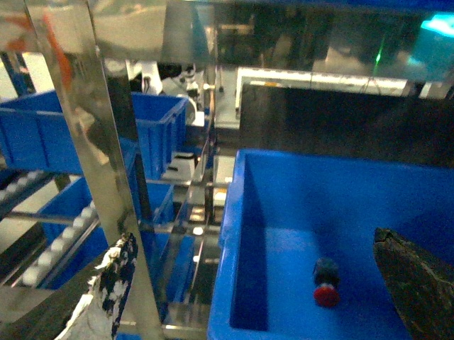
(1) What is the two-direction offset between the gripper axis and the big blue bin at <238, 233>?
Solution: It's 0.2 centimeters left and 14.9 centimeters down.
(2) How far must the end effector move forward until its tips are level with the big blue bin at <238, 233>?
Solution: Close to 17.0 centimeters.
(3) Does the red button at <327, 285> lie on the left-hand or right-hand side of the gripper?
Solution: Right, judging by the image.
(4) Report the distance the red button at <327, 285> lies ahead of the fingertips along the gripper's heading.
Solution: I'd say 21.2 centimeters.
